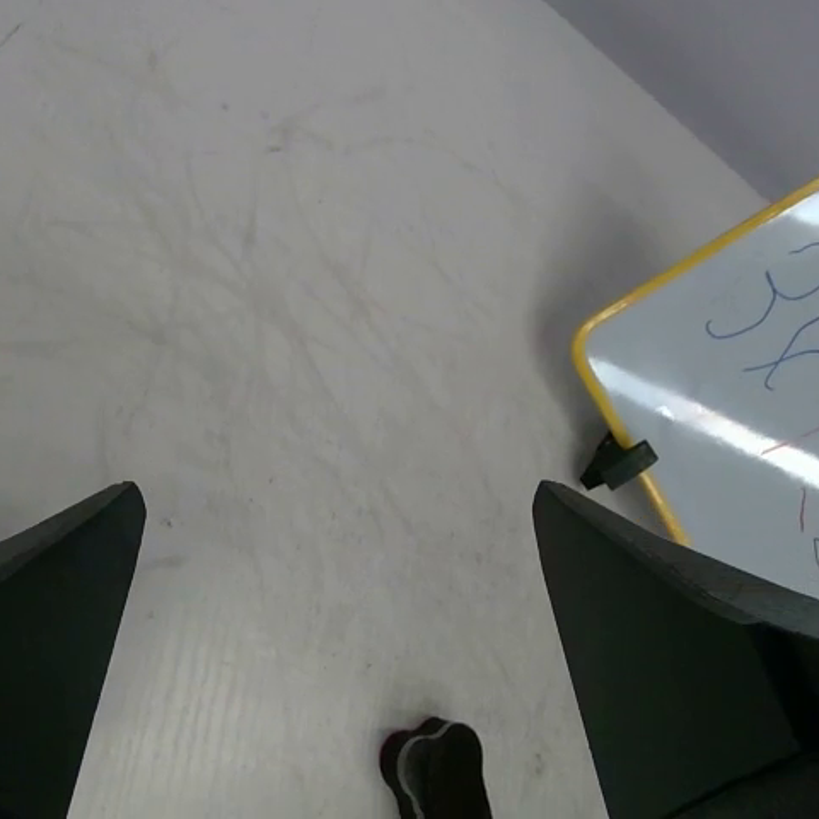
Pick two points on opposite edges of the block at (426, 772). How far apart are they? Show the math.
Physical span ≈ 4.1 cm
Edge pixels: (384, 779), (482, 764)
Span in pixels = sqrt((482 - 384)^2 + (779 - 764)^2) = 99 px
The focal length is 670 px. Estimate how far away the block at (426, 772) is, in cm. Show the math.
Depth = focal length * physical span / span in pixels = 670 * 4.1 / 99 = 27.7 cm
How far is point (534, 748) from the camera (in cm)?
31.5
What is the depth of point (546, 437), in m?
0.370
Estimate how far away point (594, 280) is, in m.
0.429
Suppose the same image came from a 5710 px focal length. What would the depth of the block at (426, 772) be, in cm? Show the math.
Depth = focal length * physical span / span in pixels = 5710 * 4.1 / 99 = 236.5 cm
